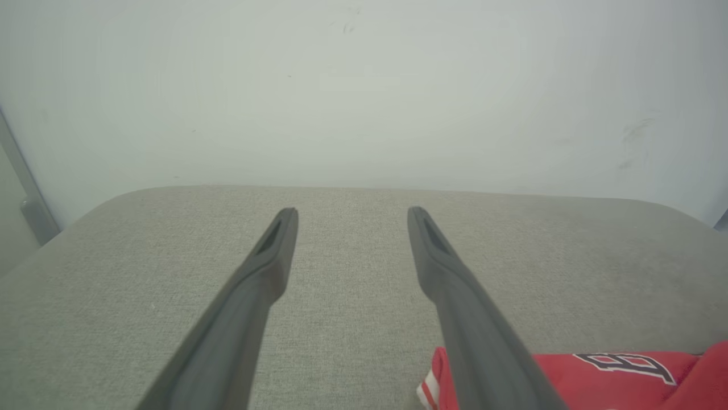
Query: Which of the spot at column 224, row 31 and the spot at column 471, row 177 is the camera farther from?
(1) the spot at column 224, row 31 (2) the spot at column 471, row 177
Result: 2
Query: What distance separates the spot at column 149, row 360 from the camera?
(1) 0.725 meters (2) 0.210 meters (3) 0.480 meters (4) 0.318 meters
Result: 2
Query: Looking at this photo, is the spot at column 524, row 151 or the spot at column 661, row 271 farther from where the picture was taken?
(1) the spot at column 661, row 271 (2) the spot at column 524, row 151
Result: 2
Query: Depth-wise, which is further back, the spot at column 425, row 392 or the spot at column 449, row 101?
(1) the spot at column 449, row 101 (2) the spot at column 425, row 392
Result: 1
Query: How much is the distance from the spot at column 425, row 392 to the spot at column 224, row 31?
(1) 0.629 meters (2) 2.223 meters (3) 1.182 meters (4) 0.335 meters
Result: 1
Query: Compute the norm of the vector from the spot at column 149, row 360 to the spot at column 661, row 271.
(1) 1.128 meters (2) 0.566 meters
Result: 2
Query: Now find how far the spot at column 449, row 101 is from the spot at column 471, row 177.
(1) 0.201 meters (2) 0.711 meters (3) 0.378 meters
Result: 1
